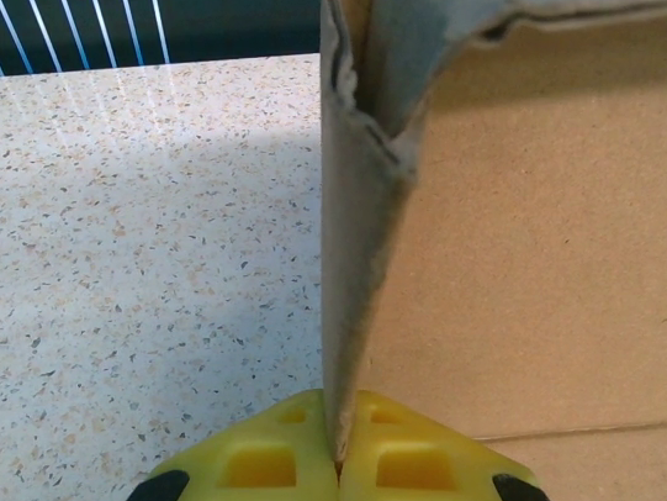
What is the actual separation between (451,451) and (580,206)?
0.061 meters

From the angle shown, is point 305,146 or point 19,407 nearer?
point 19,407

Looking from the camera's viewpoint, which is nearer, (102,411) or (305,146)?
(102,411)

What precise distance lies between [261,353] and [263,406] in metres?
0.023

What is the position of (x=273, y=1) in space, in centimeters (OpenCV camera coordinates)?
(-4.3, -17.7, 33.7)

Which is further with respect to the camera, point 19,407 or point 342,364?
point 19,407

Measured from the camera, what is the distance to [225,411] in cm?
18.6

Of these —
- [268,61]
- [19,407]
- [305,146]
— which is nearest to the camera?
[19,407]

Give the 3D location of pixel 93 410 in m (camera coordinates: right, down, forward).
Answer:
(-0.092, 0.061, 0.182)

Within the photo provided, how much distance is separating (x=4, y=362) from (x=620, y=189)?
0.220 metres

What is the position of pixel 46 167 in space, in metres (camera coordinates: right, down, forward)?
(-0.157, -0.046, 0.260)

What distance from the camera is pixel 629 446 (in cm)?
17.7

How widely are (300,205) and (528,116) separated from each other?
17.7 centimetres

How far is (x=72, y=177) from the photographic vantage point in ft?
0.842

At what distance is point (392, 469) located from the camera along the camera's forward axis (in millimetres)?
71

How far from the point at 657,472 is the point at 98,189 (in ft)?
0.918

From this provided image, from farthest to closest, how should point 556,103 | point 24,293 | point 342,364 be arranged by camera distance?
point 24,293
point 556,103
point 342,364

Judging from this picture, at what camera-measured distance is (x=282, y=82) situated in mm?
326

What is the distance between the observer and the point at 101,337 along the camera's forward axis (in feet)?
0.659

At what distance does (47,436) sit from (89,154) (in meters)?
0.157

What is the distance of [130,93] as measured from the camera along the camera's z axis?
1.007ft

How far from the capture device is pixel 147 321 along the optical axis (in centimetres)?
20.7

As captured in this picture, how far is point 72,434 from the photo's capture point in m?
0.176
